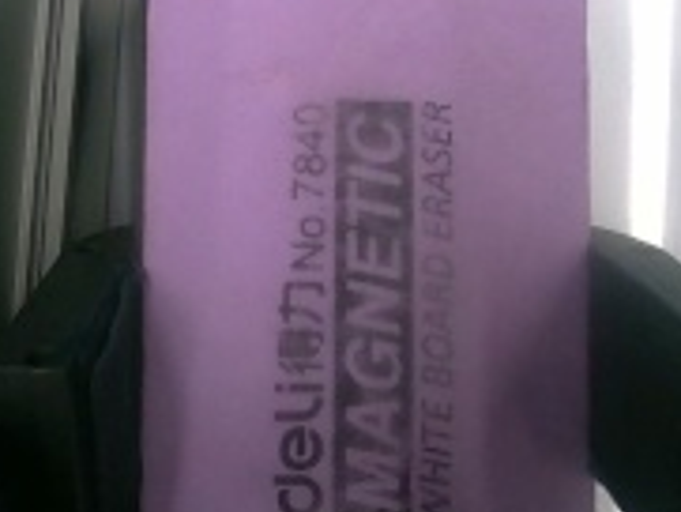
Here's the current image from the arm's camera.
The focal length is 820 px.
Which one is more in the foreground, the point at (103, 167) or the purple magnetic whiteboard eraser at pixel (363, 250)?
purple magnetic whiteboard eraser at pixel (363, 250)

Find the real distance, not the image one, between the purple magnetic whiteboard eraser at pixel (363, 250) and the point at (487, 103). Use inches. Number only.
0.8

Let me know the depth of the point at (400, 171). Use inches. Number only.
3.4

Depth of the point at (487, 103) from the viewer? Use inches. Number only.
3.4

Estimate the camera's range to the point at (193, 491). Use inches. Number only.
3.3

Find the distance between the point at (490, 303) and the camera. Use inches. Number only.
3.4

